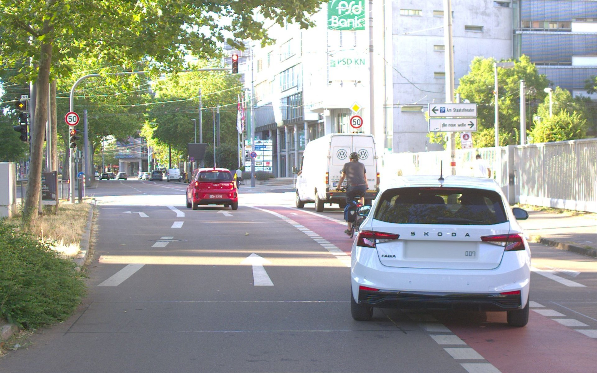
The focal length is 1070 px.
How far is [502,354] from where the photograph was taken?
8891 mm

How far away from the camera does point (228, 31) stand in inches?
780

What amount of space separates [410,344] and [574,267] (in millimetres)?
8098

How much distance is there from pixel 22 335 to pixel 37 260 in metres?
1.71

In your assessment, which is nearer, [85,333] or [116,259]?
[85,333]

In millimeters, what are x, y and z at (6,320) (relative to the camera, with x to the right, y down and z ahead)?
(-2566, 1216, 9430)

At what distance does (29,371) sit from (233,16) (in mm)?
16097

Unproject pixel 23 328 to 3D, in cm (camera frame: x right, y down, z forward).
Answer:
(-241, 127, 939)

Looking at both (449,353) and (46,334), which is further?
(46,334)

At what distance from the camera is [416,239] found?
9572 mm

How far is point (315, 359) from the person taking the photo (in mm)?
8429

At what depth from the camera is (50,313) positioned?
31.2 feet

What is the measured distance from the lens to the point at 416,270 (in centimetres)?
954

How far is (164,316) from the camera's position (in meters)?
10.7

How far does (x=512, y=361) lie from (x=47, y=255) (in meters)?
5.22

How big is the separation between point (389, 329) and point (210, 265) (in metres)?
6.39

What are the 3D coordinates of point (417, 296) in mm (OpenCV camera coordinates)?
(1072, 1003, 9441)

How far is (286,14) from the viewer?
21.3 meters

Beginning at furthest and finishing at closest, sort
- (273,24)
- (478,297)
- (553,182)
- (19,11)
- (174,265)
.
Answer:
(553,182) > (273,24) > (19,11) > (174,265) > (478,297)

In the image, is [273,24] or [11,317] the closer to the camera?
[11,317]

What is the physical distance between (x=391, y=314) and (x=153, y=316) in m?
2.39

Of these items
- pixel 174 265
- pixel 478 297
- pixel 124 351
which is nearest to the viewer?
pixel 124 351

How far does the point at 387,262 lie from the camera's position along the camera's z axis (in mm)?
9638
